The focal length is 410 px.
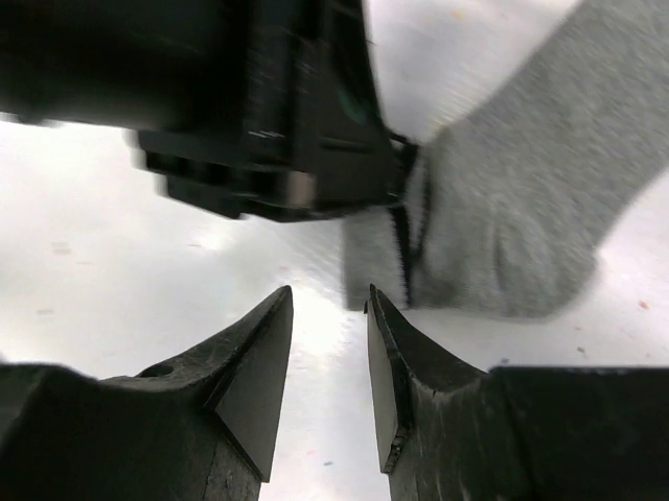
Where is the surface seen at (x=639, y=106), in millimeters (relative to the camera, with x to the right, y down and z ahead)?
(130, -62, 178)

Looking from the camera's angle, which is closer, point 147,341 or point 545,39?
point 545,39

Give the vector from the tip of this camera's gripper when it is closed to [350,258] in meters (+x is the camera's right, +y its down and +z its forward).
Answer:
(0.009, -0.013, 0.056)

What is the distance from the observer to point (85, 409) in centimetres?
3.7

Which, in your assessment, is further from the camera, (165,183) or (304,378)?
(304,378)

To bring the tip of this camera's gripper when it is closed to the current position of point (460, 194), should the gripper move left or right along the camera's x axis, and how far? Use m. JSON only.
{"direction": "right", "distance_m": 0.060}

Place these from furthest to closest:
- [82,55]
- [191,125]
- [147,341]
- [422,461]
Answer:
[147,341], [191,125], [82,55], [422,461]

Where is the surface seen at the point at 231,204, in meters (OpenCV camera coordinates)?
(-0.031, -0.012, 0.113)

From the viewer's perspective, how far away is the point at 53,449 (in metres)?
0.034

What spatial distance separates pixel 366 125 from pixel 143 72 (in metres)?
0.084

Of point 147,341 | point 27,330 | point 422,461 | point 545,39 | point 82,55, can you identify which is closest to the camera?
point 422,461

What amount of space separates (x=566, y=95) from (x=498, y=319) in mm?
107

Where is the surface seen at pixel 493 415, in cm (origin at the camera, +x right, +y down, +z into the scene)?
(1.2, 1.3, 3.2)

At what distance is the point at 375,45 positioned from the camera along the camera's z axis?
21.1 cm

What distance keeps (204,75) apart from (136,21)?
1.8 cm

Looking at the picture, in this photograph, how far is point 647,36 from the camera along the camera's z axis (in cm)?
17.9

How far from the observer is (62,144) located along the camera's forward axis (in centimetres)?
25.9

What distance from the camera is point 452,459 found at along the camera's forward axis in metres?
0.042

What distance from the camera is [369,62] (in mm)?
133

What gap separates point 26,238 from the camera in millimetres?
260

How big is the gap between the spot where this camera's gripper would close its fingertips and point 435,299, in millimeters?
62

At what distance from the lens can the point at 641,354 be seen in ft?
0.559

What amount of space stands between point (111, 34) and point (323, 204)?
78mm

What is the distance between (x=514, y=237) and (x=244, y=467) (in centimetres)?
15.0

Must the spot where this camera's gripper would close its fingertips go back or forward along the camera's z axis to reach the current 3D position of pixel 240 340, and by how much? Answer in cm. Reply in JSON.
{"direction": "back", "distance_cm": 5.5}

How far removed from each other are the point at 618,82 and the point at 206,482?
21.6 cm

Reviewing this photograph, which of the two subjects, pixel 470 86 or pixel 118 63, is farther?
pixel 470 86
